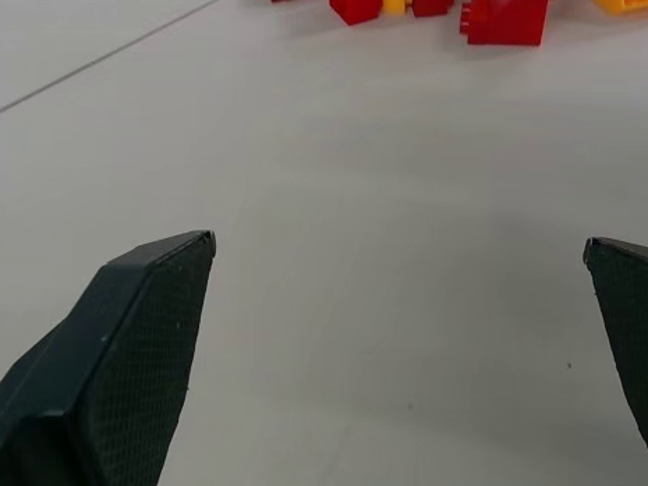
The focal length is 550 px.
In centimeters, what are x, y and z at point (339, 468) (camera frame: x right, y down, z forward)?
(0.4, 5.4, 13.5)

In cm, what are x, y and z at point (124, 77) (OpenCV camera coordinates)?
(-10.6, -8.9, 29.6)

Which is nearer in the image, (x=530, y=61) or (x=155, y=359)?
(x=155, y=359)

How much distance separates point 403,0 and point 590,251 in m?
0.238

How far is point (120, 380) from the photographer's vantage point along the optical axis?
6.7cm

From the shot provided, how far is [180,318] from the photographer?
86 mm

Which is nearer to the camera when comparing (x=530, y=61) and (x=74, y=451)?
(x=74, y=451)

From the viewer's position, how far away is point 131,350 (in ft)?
0.226

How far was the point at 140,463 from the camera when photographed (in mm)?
72

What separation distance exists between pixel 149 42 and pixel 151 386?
0.292 meters

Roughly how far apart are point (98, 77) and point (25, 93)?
0.038m

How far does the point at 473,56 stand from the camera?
270 millimetres

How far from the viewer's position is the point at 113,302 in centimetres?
7.0

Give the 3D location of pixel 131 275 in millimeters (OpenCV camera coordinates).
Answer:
(-25, 4, 75)

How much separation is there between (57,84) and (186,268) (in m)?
0.261

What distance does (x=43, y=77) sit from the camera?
12.14 inches

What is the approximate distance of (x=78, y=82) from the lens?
0.298 meters

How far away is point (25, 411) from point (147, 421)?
17 millimetres

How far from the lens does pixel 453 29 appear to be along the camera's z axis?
29.0cm

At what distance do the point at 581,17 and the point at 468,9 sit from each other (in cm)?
6.5
